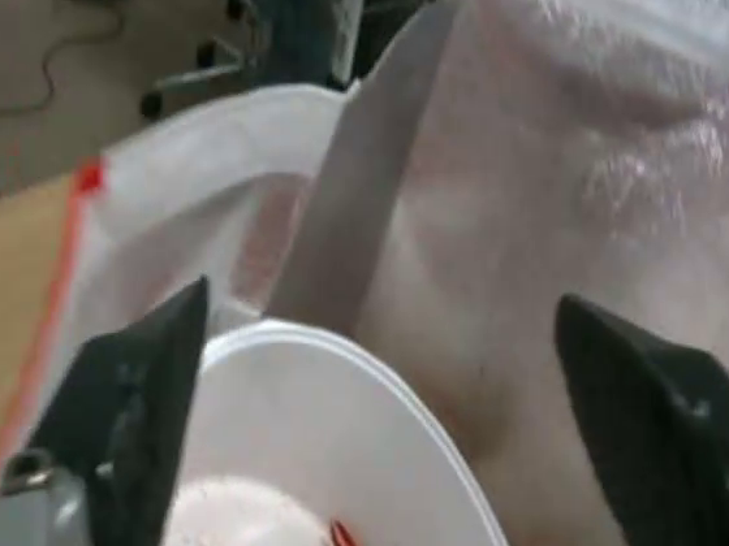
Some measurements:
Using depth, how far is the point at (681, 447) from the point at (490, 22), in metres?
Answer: Just about 0.187 m.
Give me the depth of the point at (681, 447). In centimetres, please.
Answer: 9.9 cm from the camera.
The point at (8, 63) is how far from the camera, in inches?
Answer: 87.1 in or so.
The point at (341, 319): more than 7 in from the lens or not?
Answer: yes
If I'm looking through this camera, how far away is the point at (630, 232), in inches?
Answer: About 10.5 in.
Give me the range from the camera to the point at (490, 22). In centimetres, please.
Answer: Maybe 26.0 cm.
